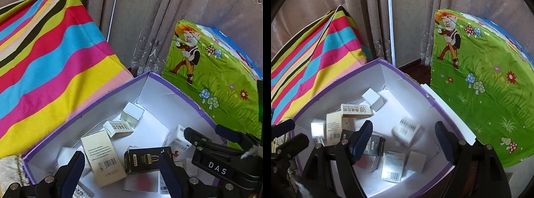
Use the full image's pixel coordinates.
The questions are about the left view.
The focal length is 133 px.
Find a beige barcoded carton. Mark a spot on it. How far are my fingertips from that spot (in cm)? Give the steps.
Where the fingertips would meet: at (120, 152), depth ≈ 13.1 cm
Beige barcoded carton: at (101, 161), depth ≈ 21.6 cm
Ahead = object depth - fingertip depth = 21.6 - 13.1 = 8.5 cm
Right of the fingertips ≈ -3.2 cm
Down from the fingertips ≈ 3.9 cm
Total distance = sqrt(ahead^2 + right^2 + down^2) = sqrt(8.5^2 + (-3.2)^2 + 3.9^2) = 9.9 cm
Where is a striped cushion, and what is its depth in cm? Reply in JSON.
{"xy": [21, 72], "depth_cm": 20.8}
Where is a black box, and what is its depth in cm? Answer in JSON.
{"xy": [145, 159], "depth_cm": 20.8}
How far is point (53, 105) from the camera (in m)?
0.190
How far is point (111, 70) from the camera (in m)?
0.248
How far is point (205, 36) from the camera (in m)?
0.346
